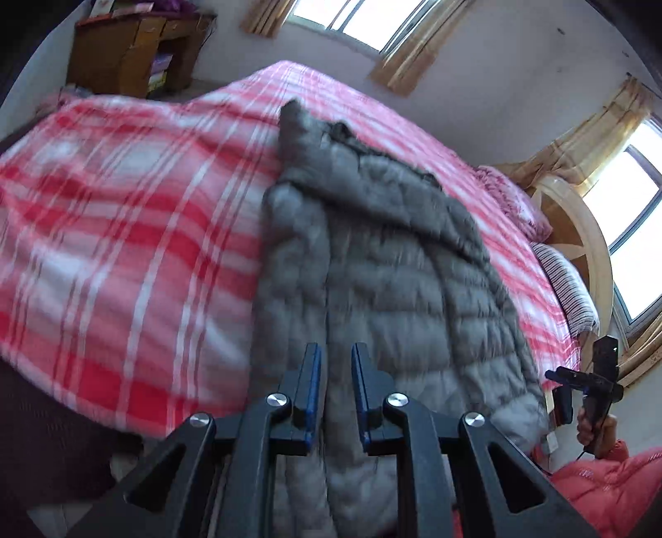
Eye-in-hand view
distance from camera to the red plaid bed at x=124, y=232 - 0.135 m
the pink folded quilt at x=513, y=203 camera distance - 1.171 m
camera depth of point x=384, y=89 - 1.764 m
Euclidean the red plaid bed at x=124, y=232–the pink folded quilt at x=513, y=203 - 1.655 m
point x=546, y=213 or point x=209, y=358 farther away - Point x=546, y=213
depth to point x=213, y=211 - 0.211 m
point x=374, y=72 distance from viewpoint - 1.623 m
